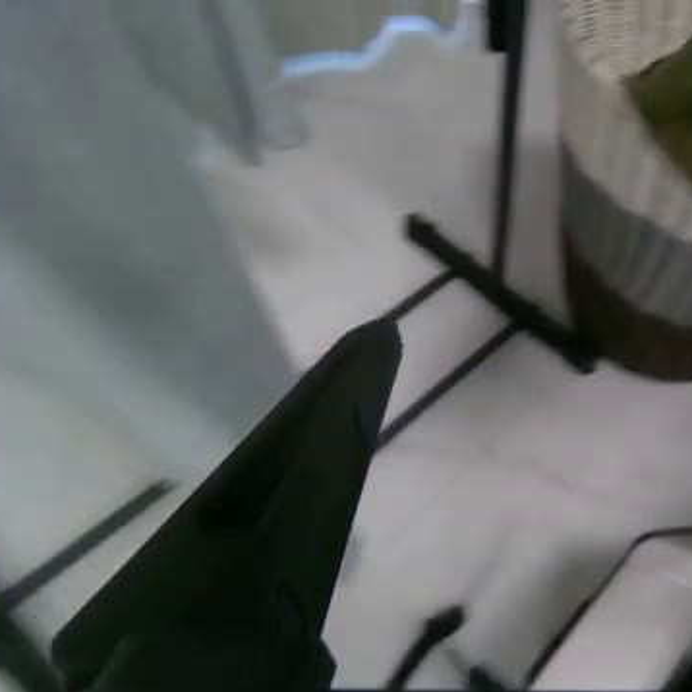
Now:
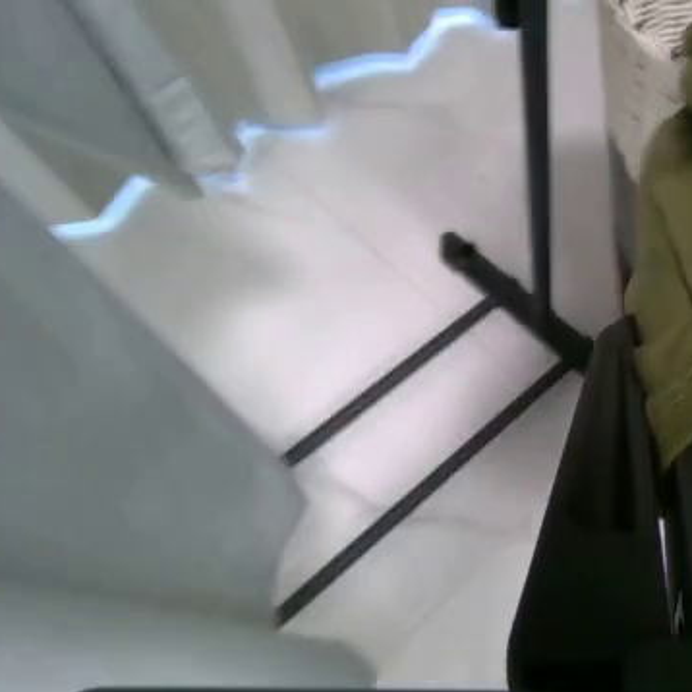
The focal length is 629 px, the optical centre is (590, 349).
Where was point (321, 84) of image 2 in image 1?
[285, 75]
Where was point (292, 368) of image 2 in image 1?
[276, 325]
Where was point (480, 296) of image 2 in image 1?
[440, 269]
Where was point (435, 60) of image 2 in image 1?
[388, 62]
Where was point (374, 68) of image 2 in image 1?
[333, 65]
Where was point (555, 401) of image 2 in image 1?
[505, 358]
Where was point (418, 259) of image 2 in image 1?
[383, 236]
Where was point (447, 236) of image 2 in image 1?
[409, 217]
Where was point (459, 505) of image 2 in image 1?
[429, 437]
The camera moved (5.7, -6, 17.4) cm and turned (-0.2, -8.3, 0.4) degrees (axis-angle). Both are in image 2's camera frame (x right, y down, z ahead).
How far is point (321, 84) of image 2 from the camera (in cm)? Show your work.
Match in image 1: (285, 75)
Lens distortion: small
Without the rotation = (285, 75) rotated by (0.2, 8.3, -0.4) degrees = (389, 90)
Shift in x = 389 - 321 = 68 px
Pixels from centre = 389 - 590 = -201 px
Depth = (focal length · move right - pixels from centre · move ahead) / shift = (629 · 5.7 - (-201) · 17.4) / 68 = (3585.3 - (-3497.4)) / 68 = 7082.7 / 68 = 104.2 cm
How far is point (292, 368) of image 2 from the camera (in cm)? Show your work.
Match in image 1: (276, 325)
Lens distortion: small
Without the rotation = (276, 325) rotated by (0.2, 8.3, -0.4) degrees = (383, 326)
Shift in x = 383 - 292 = 91 px
Pixels from centre = 383 - 590 = -207 px
Depth = (focal length · move right - pixels from centre · move ahead) / shift = (629 · 5.7 - (-207) · 17.4) / 91 = (3585.3 - (-3601.8)) / 91 = 7187.1 / 91 = 79.0 cm
